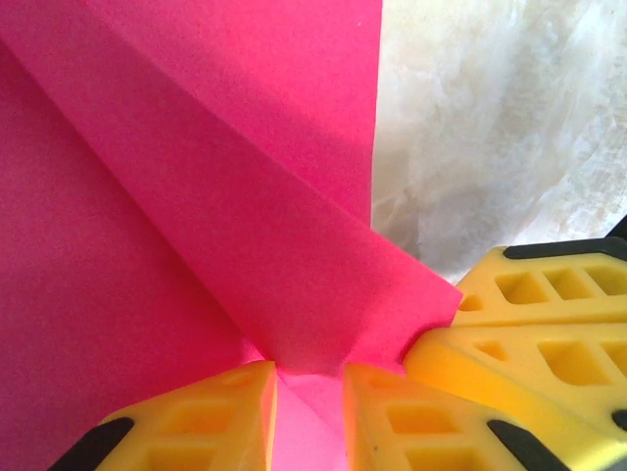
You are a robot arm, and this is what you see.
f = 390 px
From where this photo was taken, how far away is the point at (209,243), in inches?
about 3.0 in

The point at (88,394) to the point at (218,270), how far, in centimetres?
about 3.4 cm

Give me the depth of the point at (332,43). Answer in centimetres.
about 8.0 cm

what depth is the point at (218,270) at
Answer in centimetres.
about 8.1 cm

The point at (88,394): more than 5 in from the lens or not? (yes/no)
no

